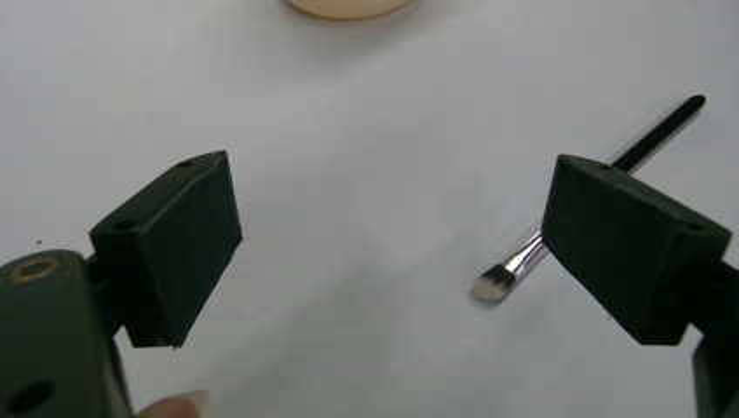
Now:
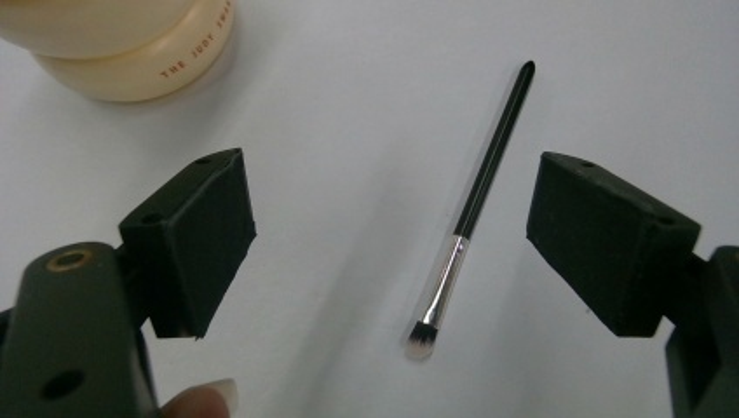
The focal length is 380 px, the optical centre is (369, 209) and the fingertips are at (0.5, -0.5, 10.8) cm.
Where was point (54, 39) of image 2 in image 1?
out of view
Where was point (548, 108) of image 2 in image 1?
[709, 140]
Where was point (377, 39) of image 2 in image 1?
[543, 37]
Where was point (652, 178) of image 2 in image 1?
out of view
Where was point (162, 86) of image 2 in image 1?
[350, 8]
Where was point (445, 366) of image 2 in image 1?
[518, 318]
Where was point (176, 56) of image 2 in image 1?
out of view
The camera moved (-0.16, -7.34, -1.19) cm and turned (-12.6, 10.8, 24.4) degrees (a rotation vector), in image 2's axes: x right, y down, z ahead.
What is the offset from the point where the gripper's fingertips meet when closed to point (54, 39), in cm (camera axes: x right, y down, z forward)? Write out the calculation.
Same point in image 1: out of view, so can't triangulate
Depth ≈ 14.9 cm
Right of the camera ≈ -12.5 cm
Down from the camera ≈ -6.8 cm
Offset = (right, down, depth) − fingertips = (-12.5, -6.8, 14.9) − (0.5, -0.5, 10.8) = (-13.0, -6.3, 4.1) cm
If I closed now, would that point be between the fingertips? no
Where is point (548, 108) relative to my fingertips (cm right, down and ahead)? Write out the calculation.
Same point in image 1: (709, 140)
Lens distortion: small
Without the rotation = (709, 140) rotated by (12.6, -10.8, -24.4) degrees = (554, -54)
Shift in y = -54 − 108 = -162 px
Pixels from centre = -54 − 209 = -263 px
Depth = (focal length × move down − pixels from centre × move ahead) ÷ shift = (380 × (-7.34) − (-263) × (-1.19)) ÷ (-162) = (-2789.2 − 312.97) ÷ (-162) = -3102.17 ÷ (-162) = 19.1 cm
Right of the camera = (x − centre x) × depth ÷ focal length = (548 − 369) × 19.1 ÷ 380 = 9.0 cm
Down from the camera = (y − centre y) × depth ÷ focal length = (108 − 209) × 19.1 ÷ 380 = -5.1 cm
Offset = (right, down, depth) − fingertips = (9.0, -5.1, 19.1) − (0.5, -0.5, 10.8) = (8.5, -4.6, 8.3) cm
If I closed now, would that point be between the fingertips? no
